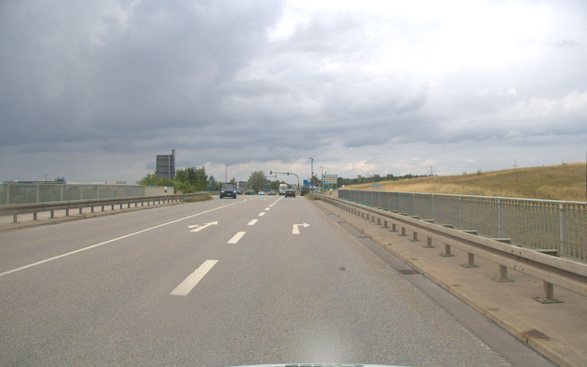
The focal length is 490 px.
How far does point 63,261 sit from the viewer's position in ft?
32.2

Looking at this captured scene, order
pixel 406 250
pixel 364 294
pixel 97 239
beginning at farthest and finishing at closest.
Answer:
pixel 97 239 > pixel 406 250 > pixel 364 294

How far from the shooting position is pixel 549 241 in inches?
314

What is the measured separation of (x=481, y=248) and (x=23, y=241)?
11913 millimetres

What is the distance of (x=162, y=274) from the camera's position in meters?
8.51

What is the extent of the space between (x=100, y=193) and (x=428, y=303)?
2888cm

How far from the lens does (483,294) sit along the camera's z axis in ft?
21.9

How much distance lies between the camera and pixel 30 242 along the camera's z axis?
12993 mm

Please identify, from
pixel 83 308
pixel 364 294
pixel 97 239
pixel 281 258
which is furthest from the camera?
pixel 97 239

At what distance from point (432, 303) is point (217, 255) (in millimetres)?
5576

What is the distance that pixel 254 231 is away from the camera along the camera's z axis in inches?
664

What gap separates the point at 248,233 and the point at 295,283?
850 centimetres

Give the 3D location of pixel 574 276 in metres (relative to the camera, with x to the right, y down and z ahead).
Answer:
(2.85, 0.94, 5.10)

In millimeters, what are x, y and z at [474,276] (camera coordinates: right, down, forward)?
(2834, 1467, 7948)

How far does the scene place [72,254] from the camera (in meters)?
10.8

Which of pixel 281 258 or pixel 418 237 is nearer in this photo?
pixel 281 258

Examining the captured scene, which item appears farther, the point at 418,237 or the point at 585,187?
the point at 585,187

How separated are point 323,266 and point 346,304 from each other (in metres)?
3.17

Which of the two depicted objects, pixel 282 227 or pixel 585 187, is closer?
pixel 282 227

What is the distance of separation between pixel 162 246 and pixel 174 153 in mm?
50715

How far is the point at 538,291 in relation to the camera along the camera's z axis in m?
6.70

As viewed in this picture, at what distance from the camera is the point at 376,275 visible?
8610mm

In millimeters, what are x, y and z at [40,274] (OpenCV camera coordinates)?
(-4391, 1528, 8395)
